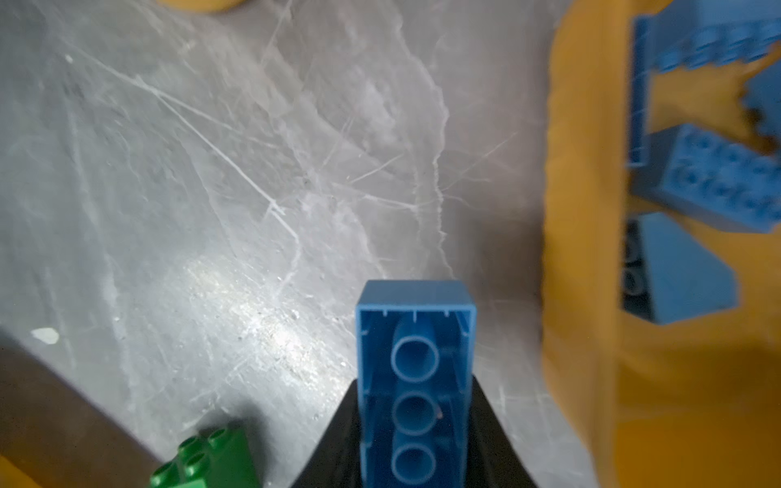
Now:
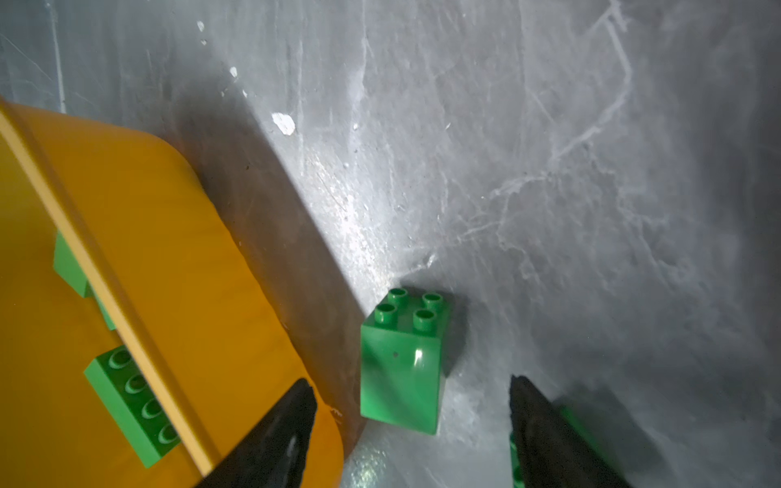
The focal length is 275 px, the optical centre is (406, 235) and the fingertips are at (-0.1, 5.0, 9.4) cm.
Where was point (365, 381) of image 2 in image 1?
out of view
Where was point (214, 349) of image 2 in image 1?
out of view
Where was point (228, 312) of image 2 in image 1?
out of view
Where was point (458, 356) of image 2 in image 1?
[265, 467]
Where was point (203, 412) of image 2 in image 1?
out of view
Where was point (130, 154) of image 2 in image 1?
out of view
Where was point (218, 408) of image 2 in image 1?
out of view
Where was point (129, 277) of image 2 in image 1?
out of view
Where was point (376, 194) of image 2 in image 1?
[152, 366]
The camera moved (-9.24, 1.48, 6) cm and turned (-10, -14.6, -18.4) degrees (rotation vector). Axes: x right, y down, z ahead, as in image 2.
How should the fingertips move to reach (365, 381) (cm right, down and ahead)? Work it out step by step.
Same point in image 1: out of view, so can't triangulate
Depth ~ 11.0 cm
Right of the camera ~ -1.7 cm
Down from the camera ~ 5.5 cm
Offset = (right, down, depth) - fingertips = (-1.7, 5.5, 11.0) - (-0.1, 5.0, 9.4) = (-1.6, 0.5, 1.6) cm
Between the fingers? maybe
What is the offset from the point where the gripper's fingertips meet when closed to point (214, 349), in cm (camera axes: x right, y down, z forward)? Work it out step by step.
Same point in image 1: out of view, so can't triangulate
Depth ~ 11.1 cm
Right of the camera ~ -7.8 cm
Down from the camera ~ 4.3 cm
Offset = (right, down, depth) - fingertips = (-7.8, 4.3, 11.1) - (-0.1, 5.0, 9.4) = (-7.7, -0.7, 1.7) cm
Between the fingers? no
